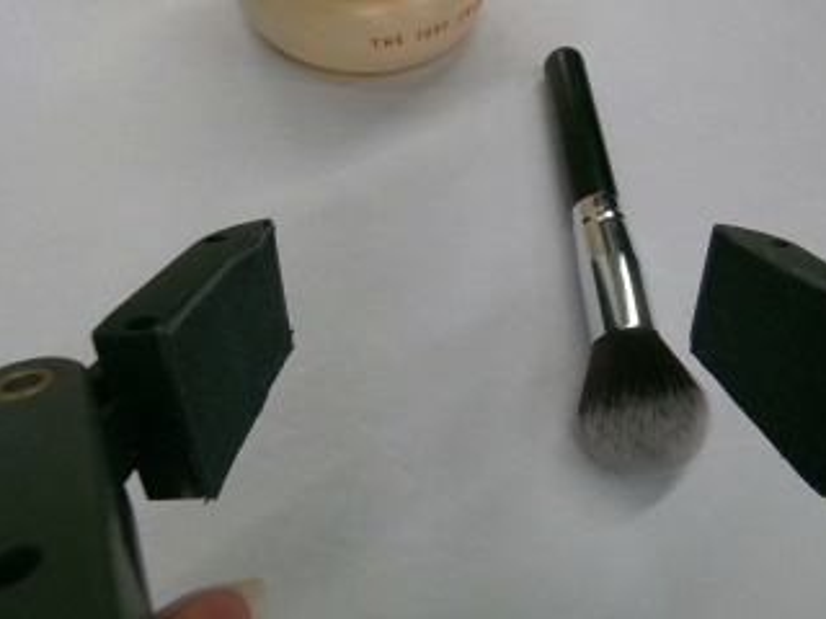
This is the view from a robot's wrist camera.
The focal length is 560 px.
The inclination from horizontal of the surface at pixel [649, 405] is 12 deg.
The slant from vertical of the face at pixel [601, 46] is 90 deg.
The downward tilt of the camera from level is 62 deg.
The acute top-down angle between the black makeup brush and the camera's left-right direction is 89 deg.
